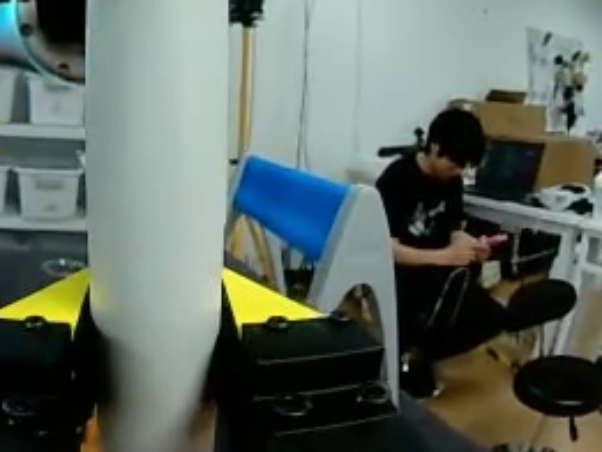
Need to know if the spot at <543, 236> is further from the camera than the spot at <390, 349>.
A. No
B. Yes
B.
Estimate how far from the lens the spot at <381, 95> is.
A. 6.61 metres
B. 3.23 metres
C. 13.54 metres
B.
How far from the camera would you say the spot at <404, 5> is?
A. 11.64 metres
B. 3.19 metres
C. 6.10 metres
B.
